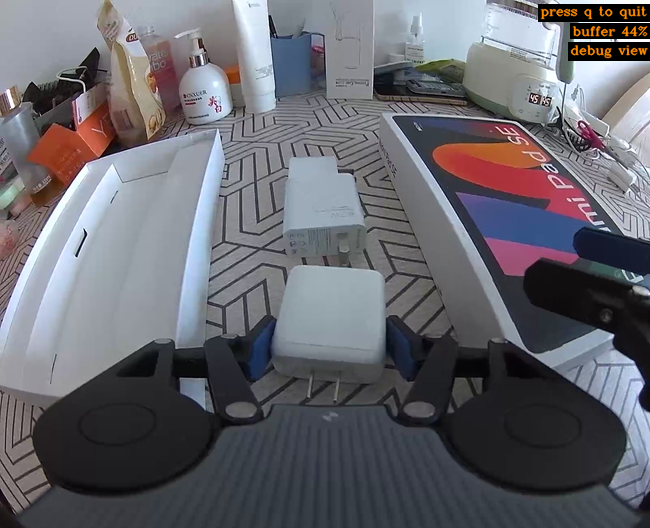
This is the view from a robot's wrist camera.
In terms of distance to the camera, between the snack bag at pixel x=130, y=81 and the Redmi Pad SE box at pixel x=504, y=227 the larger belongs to the snack bag.
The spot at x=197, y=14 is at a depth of 35cm.
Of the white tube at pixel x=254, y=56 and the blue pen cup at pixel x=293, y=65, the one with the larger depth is the blue pen cup.
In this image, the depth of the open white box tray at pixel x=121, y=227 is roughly 23cm.
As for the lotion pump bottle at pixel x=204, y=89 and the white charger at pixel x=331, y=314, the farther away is the lotion pump bottle.
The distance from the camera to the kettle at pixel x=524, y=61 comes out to 31cm.
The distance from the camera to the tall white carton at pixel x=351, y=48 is 36cm.
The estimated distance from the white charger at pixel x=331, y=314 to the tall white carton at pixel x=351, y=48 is 39cm.
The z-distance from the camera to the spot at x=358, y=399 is 14cm.
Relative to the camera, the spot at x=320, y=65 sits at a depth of 44cm.
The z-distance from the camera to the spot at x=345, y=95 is 42cm.
